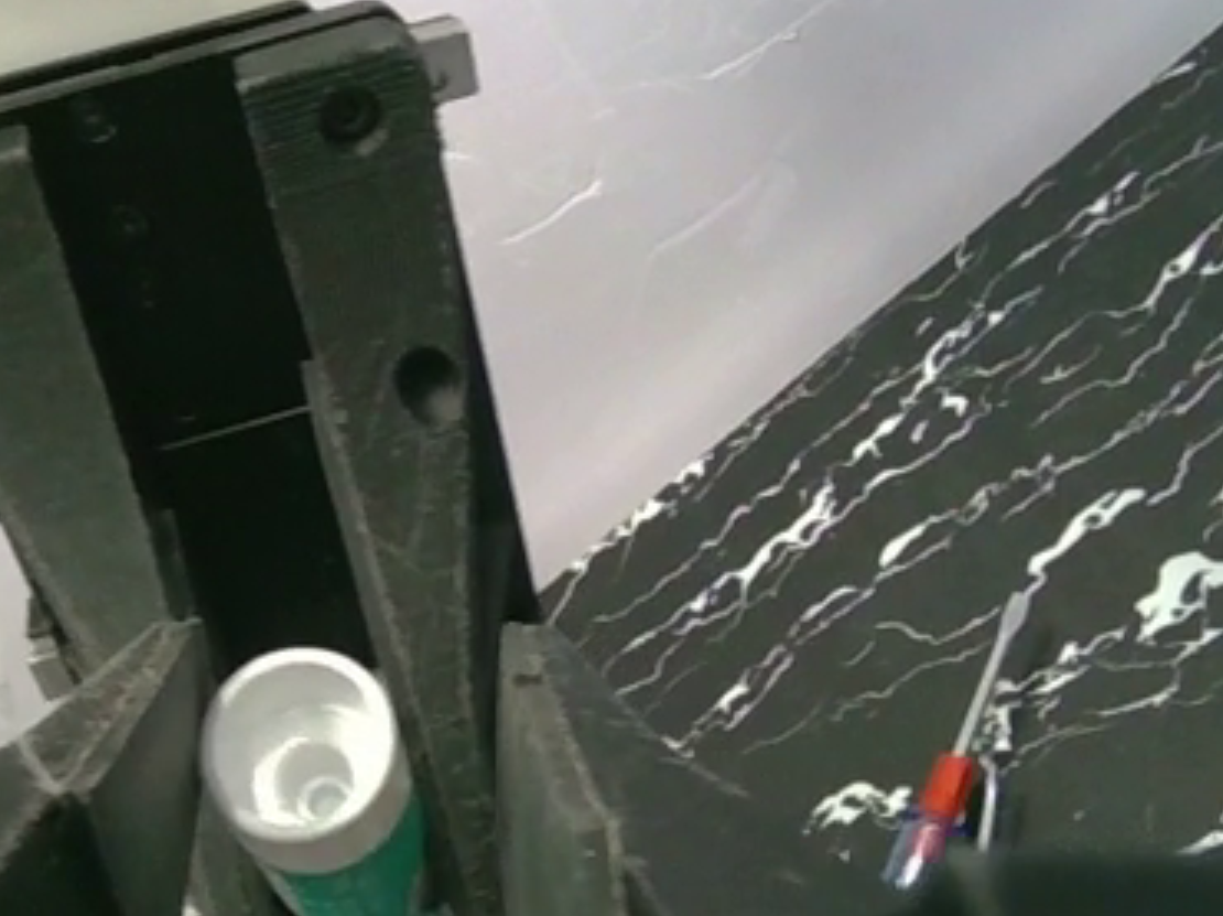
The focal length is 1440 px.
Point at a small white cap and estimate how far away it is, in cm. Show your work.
Location: (305, 765)
Endpoints: (276, 651), (328, 870)
Apparent size = sqrt((328 - 276)^2 + (870 - 651)^2) = 225 px
True size ≈ 2.2 cm
Distance from the camera = focal length * true size / apparent size = 1440 * 2.2 / 225 = 14.1 cm
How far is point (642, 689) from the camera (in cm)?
69.9
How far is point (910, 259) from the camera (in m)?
0.747
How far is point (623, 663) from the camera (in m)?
0.723
